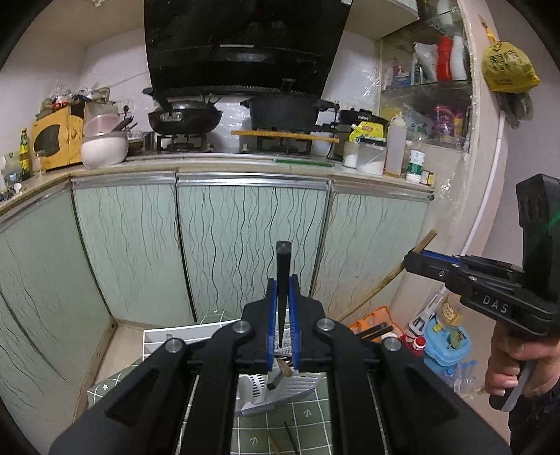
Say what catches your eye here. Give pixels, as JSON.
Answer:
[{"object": "white rack", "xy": [183, 335]}, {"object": "black chopstick", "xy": [283, 266]}]

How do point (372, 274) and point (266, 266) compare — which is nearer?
point (266, 266)

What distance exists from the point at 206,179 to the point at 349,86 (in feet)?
3.268

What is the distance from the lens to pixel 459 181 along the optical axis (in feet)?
1.705

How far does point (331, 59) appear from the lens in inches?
28.94

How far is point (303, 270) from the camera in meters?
0.735

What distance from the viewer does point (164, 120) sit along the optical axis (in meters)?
0.615

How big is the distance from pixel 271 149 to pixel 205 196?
1.332 feet

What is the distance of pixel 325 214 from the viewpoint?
0.647 metres

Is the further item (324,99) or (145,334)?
(324,99)

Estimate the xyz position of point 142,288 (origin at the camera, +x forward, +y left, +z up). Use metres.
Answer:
(0.689, 0.530, -0.213)

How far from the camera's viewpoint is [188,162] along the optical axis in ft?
1.798

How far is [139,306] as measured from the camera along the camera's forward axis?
72.7 cm

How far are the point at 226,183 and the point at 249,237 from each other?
0.585 ft

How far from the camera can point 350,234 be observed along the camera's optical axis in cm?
68.4

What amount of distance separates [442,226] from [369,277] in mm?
353

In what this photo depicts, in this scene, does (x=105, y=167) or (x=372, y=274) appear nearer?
(x=105, y=167)

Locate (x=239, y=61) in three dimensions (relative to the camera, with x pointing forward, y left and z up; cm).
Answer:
(74.8, 18.6, 79.3)
